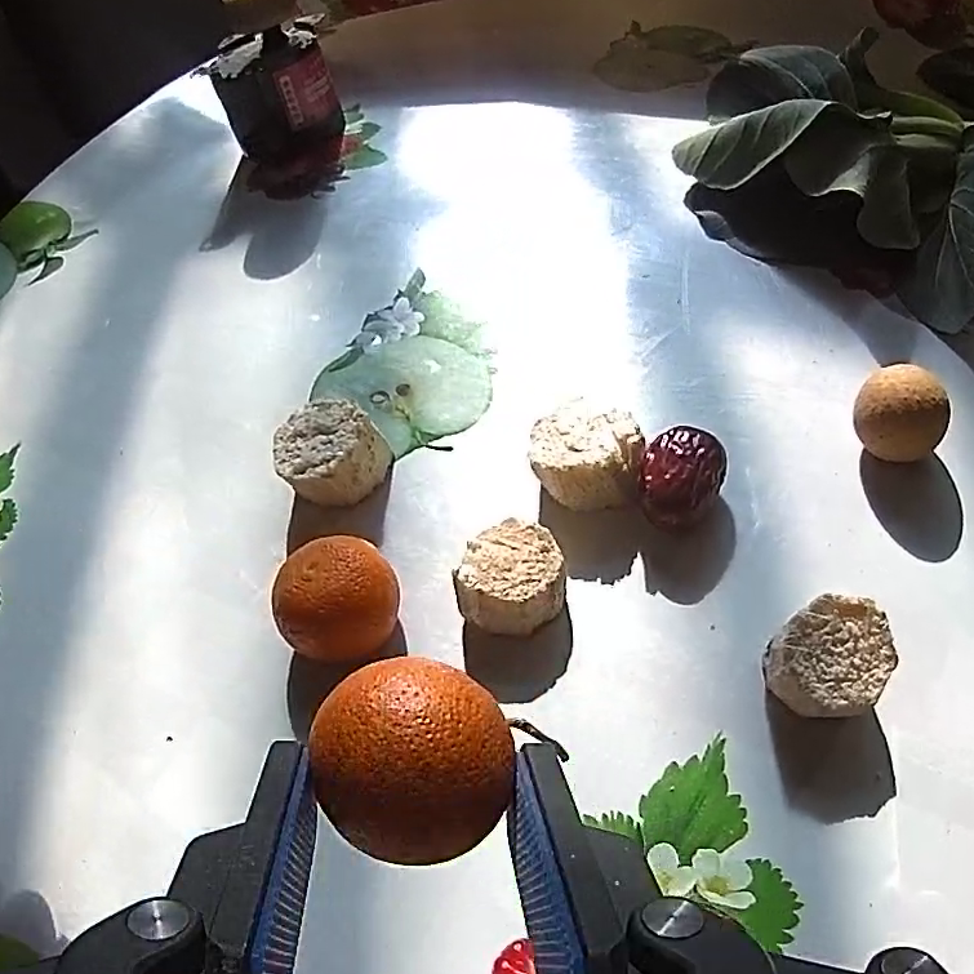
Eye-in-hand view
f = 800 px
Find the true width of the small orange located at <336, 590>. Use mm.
31 millimeters

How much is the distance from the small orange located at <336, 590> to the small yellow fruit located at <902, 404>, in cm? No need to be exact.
15 centimeters

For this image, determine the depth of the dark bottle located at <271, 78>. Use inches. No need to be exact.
13 inches

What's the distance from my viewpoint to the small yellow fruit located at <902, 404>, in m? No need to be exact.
0.17 meters

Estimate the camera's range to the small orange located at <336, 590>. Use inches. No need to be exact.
7 inches

